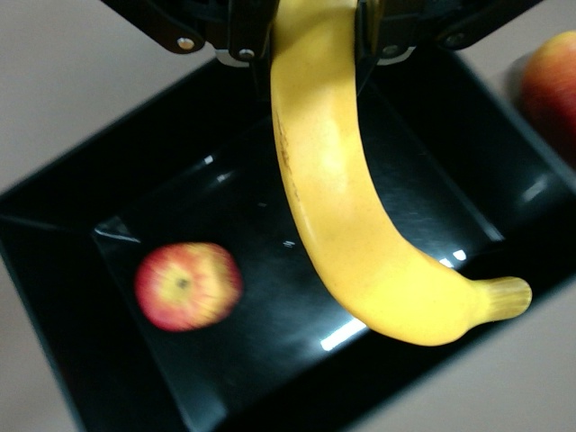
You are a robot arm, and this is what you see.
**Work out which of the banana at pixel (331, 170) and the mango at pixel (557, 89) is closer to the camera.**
the banana

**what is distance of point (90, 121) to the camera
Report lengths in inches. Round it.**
~14 inches

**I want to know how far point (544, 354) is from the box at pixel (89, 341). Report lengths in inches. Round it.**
~14 inches

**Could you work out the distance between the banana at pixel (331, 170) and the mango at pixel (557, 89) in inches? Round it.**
~10 inches

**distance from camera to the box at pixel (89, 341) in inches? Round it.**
~10 inches

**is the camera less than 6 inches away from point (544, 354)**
no

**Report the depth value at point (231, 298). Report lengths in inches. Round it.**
~10 inches

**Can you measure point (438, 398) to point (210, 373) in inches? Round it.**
~7 inches

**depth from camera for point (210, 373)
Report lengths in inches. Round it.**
~12 inches

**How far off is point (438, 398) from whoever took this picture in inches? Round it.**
~11 inches

